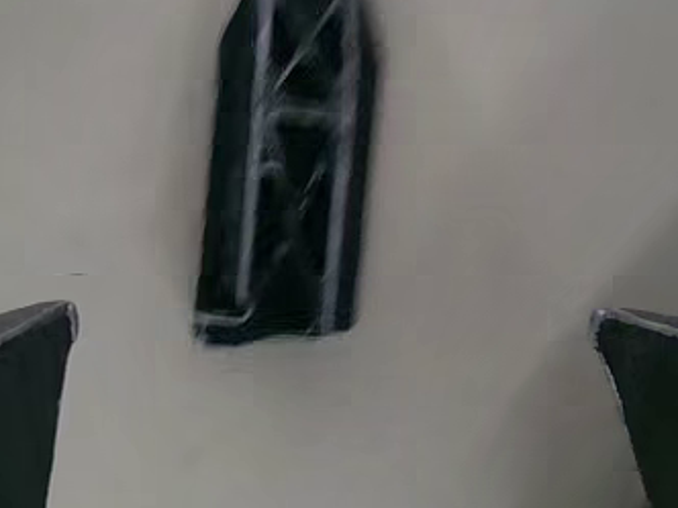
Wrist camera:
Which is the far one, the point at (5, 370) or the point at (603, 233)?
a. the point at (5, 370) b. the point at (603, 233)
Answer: b.
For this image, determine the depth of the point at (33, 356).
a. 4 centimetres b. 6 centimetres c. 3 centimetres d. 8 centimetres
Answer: d.
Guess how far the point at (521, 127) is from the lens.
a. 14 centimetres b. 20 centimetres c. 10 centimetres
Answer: a.
